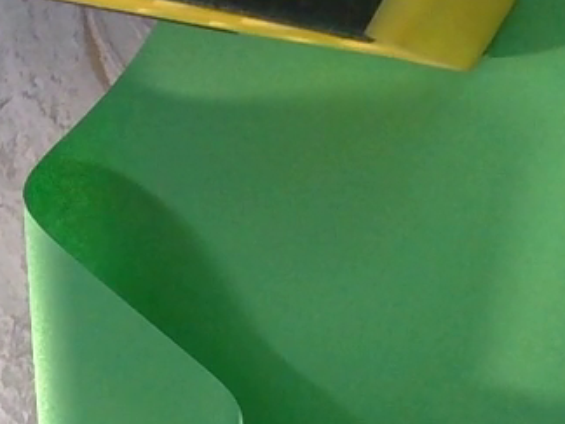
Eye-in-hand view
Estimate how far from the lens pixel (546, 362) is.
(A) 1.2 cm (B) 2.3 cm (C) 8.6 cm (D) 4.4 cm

C

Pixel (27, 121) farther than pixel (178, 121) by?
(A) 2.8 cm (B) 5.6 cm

A

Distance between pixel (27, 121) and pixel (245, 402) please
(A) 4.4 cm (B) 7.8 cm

B

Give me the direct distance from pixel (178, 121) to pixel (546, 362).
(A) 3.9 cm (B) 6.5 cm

B

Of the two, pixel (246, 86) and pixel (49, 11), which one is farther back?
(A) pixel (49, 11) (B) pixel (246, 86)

A

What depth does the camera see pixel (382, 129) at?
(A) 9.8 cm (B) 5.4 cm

A

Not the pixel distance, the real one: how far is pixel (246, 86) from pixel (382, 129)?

2.3 cm

